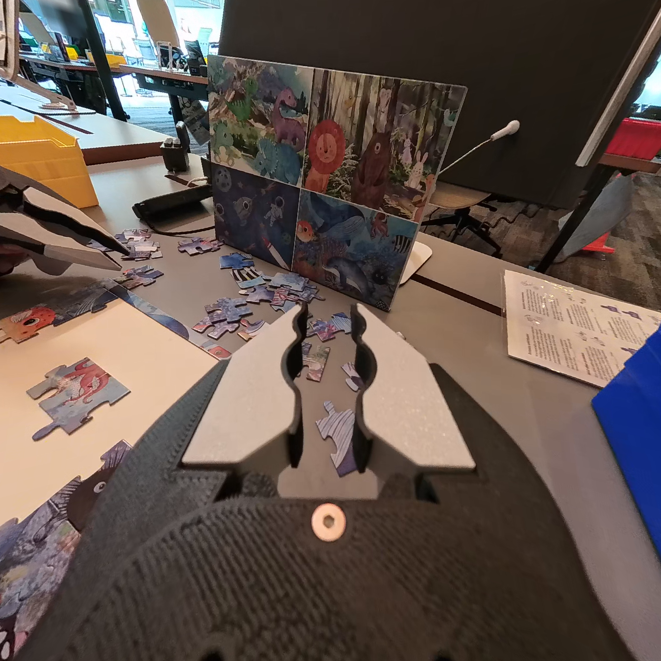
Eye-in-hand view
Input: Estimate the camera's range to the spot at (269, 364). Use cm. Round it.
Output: about 9 cm
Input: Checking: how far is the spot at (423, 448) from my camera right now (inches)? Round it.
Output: about 3 in
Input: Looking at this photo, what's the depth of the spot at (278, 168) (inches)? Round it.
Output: about 13 in
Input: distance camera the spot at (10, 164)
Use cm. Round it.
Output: about 39 cm
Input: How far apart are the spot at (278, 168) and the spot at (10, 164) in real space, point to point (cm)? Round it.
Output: about 40 cm
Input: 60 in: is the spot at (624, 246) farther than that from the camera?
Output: yes
